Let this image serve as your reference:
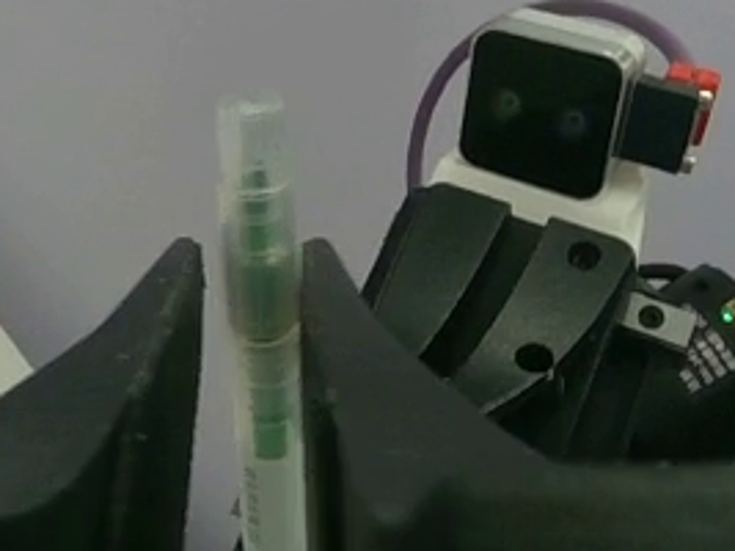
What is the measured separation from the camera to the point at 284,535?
0.167m

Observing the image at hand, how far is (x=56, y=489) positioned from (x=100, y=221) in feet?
2.489

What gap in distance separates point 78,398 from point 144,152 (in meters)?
0.722

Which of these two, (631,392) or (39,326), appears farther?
(39,326)

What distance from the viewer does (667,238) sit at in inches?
28.82

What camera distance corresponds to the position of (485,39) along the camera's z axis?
277mm

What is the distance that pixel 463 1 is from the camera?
0.736 meters

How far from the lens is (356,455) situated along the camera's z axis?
0.081 m

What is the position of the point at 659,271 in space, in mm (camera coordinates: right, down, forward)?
(96, -2, 364)

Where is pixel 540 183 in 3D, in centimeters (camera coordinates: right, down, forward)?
(4.6, -2.5, 28.9)

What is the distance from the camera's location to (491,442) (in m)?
0.086

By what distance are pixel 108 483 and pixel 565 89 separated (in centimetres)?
21.7

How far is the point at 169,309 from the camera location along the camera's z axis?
119mm

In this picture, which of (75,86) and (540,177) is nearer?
(540,177)

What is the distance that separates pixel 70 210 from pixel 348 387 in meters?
0.750

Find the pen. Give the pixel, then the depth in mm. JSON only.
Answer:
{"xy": [257, 298], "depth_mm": 137}

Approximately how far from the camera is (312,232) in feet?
2.559

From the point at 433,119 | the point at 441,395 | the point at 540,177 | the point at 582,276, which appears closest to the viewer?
the point at 441,395
